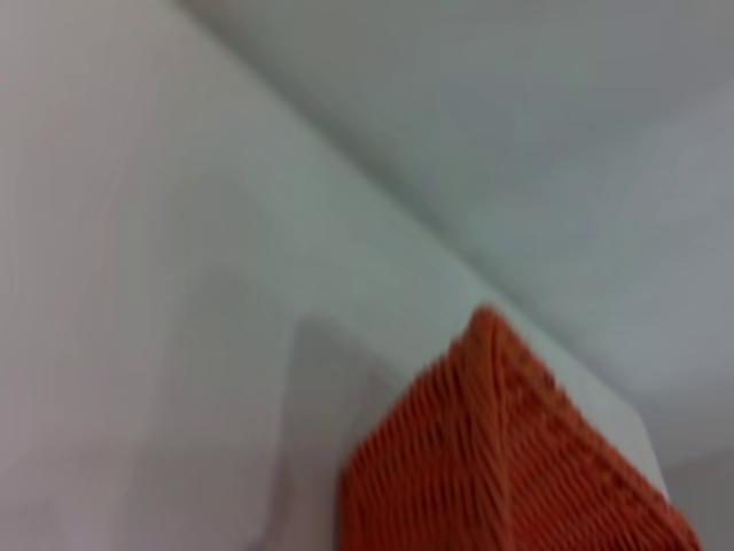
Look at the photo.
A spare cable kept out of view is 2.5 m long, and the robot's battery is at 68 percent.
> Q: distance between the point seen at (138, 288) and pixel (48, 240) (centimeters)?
Around 3.6 centimetres, point to point.
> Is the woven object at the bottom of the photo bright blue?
No, the woven object is orange-red.
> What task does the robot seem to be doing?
Unclear, perhaps approaching a woven item
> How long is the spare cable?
The spare cable is 2.5 m long.
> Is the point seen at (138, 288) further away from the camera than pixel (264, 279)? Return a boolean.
False
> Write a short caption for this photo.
Corner of an orange-red woven object
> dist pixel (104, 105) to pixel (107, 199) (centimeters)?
They're about 4.8 centimetres apart.
